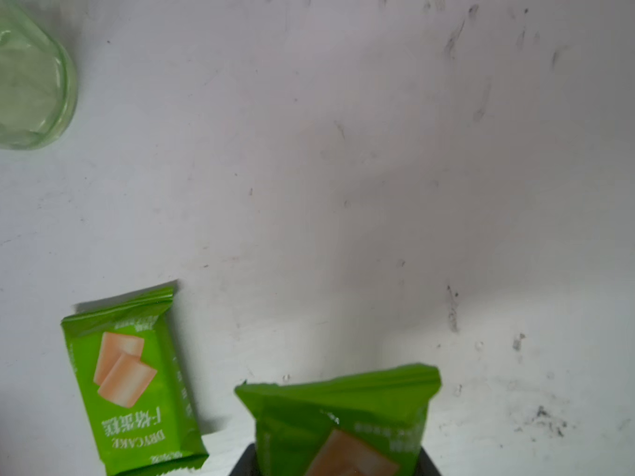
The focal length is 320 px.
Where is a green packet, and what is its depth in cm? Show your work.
Location: (124, 362)
Opposite edges: (84, 402), (183, 381)
Size in the image = √((183 − 84)² + (402 − 381)²) = 101 px
Physical size ≈ 4.5 cm
Distance from the camera = focal length × physical size ÷ size in the image = 320 × 4.5 ÷ 101 = 14.3 cm
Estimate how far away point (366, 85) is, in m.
0.140
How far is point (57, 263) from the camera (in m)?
0.152
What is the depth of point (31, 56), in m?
0.122
